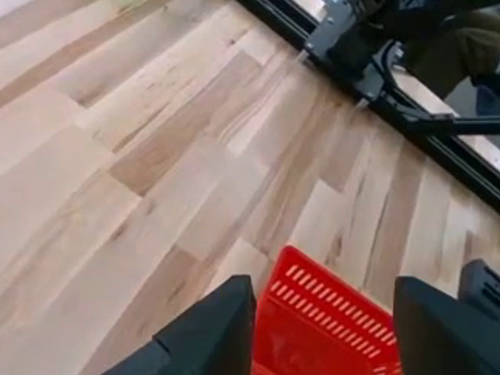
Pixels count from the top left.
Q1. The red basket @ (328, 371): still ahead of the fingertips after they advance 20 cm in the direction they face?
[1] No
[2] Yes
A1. 2

